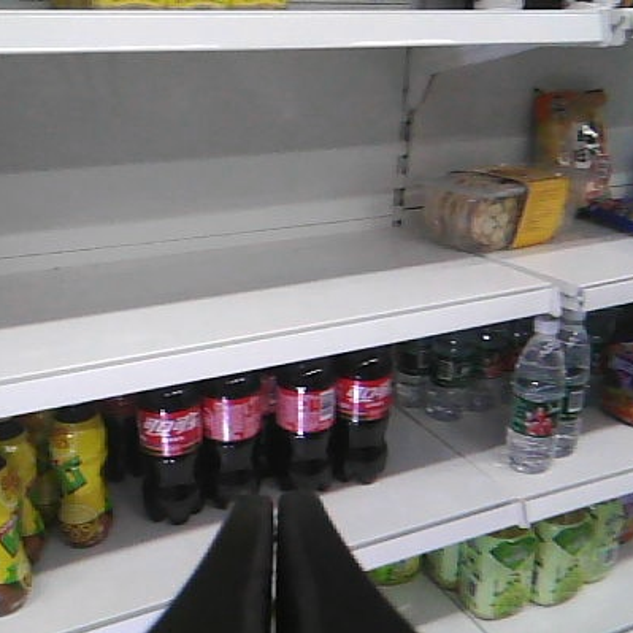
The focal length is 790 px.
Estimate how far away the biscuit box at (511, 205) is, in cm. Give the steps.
Physical size ≈ 18.5 cm
Edges: (426, 217), (567, 198)
Size in the image = √((567 − 426)² + (217 − 198)²) = 142 px
Distance = focal length × physical size ÷ size in the image = 790 × 18.5 ÷ 142 = 102.9 cm
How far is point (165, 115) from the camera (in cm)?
99.9
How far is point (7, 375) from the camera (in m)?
0.705
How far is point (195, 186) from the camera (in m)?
1.049
